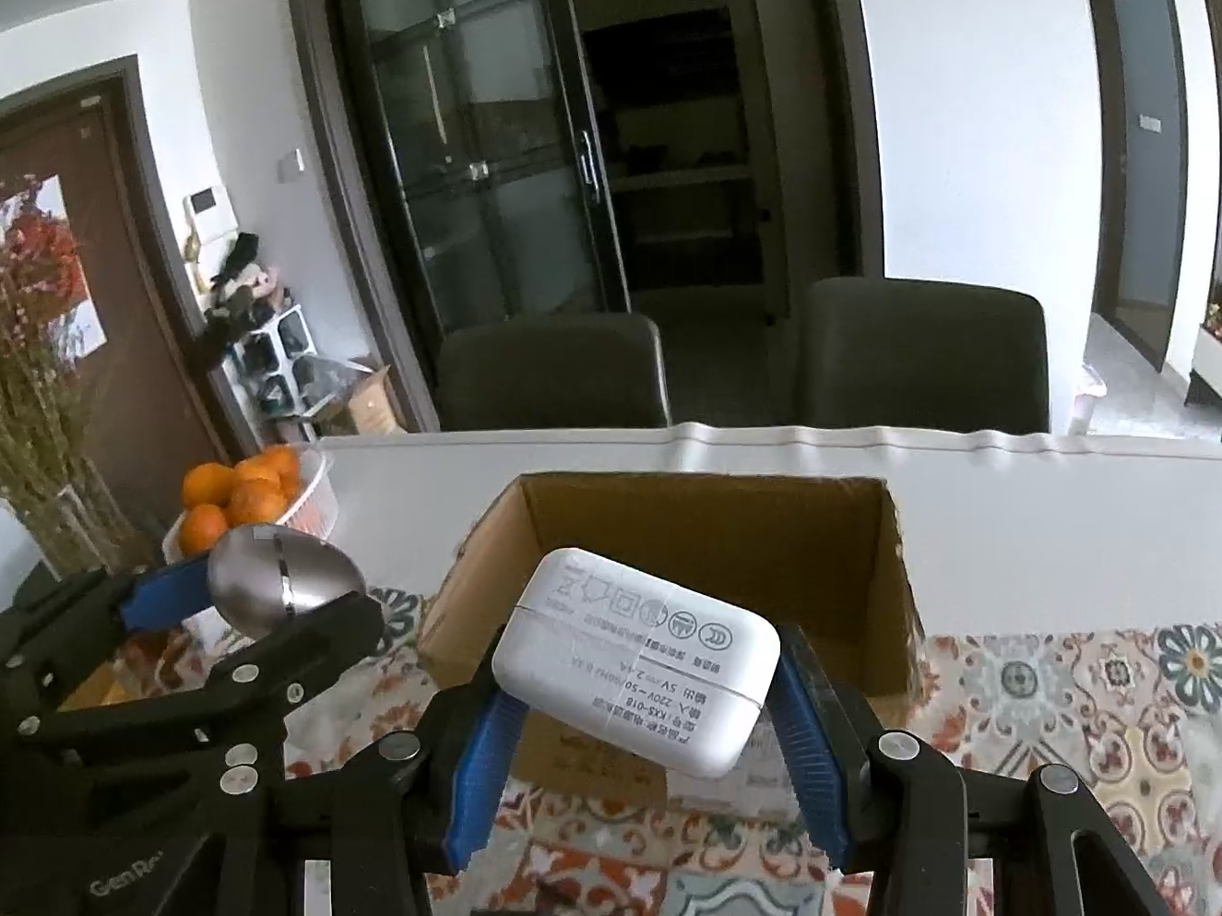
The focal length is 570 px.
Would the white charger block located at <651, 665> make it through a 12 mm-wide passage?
No
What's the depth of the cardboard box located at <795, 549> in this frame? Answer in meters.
Approximately 0.336 m
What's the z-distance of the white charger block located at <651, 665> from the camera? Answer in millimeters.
Approximately 83 mm
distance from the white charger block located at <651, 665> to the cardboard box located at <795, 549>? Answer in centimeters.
Approximately 26.8 cm
